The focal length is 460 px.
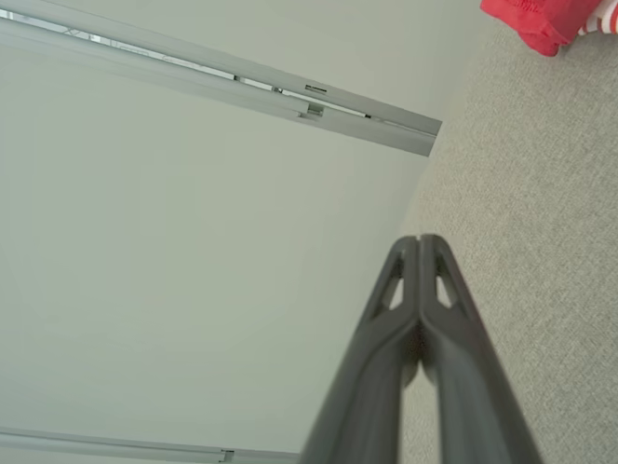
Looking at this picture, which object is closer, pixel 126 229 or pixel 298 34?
pixel 298 34

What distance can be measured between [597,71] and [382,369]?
0.716 feet

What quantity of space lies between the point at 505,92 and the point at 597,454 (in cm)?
23.6

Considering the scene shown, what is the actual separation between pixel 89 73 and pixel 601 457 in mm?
850

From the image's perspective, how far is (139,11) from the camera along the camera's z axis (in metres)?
0.740

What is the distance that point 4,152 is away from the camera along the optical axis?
2.888 ft

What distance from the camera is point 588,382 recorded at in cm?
18.2

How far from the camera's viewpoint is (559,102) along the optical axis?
0.235m

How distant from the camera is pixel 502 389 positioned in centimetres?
6.1

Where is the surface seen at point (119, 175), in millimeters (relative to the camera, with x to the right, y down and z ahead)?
(-331, -102, 892)

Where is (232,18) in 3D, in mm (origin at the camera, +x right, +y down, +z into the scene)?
(-117, -332, 730)

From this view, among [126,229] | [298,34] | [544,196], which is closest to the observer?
[544,196]

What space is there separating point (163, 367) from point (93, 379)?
0.165 m

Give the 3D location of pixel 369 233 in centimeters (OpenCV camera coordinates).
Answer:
(12.2, 0.3, 92.6)

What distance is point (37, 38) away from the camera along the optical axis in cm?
76.5

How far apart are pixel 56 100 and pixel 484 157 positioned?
753 millimetres

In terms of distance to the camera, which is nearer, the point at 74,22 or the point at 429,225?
the point at 429,225

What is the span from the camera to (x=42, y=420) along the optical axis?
1.279m

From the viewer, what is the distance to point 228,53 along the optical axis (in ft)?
2.504

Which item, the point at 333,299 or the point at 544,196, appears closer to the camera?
the point at 544,196

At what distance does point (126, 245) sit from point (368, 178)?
0.492 metres

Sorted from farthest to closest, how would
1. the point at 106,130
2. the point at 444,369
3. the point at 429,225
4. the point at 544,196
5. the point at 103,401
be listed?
the point at 103,401
the point at 106,130
the point at 429,225
the point at 544,196
the point at 444,369

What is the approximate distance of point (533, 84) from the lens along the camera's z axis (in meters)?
0.266
